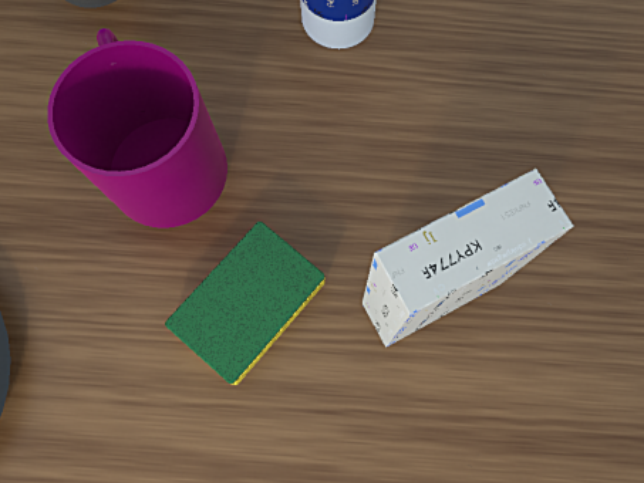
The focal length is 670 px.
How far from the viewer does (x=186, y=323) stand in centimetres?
46.1

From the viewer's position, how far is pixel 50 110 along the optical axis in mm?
405

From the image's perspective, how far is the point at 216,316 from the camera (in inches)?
18.17

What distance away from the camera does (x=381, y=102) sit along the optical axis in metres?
0.525

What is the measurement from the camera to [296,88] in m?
0.529

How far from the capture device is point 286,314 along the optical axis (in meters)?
0.461

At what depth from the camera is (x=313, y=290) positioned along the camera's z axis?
46.6 cm
